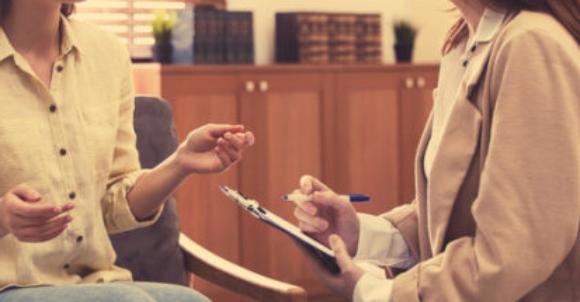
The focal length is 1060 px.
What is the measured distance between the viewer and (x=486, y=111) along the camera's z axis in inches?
54.4

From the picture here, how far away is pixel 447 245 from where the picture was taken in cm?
142

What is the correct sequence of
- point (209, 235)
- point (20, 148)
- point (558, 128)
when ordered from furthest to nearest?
point (209, 235) → point (20, 148) → point (558, 128)

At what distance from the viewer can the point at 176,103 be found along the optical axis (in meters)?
3.99

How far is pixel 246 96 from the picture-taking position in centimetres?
418

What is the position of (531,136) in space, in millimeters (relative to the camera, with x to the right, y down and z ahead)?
(297, -17, 1309)

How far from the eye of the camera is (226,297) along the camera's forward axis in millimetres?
4050

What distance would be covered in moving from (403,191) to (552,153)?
10.8 ft

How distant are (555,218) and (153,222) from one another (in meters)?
1.06

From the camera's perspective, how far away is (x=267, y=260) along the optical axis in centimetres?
423

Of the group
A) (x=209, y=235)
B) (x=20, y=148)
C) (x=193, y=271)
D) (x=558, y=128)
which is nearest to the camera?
(x=558, y=128)

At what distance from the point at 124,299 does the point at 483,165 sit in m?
0.65

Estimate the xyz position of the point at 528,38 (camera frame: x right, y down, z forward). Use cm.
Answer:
(30, -14, 133)

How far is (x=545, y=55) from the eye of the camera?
1325 mm

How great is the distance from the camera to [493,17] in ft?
4.80

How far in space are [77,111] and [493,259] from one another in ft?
3.12

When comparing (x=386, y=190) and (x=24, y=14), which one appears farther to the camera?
(x=386, y=190)

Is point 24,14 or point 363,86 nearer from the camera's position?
point 24,14

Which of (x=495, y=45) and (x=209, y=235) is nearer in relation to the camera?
(x=495, y=45)

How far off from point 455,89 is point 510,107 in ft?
0.76

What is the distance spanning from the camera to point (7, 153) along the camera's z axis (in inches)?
73.4

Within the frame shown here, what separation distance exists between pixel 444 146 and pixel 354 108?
3.07 m

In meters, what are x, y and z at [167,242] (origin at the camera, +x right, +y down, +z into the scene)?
(-0.26, 0.19, 2.28)
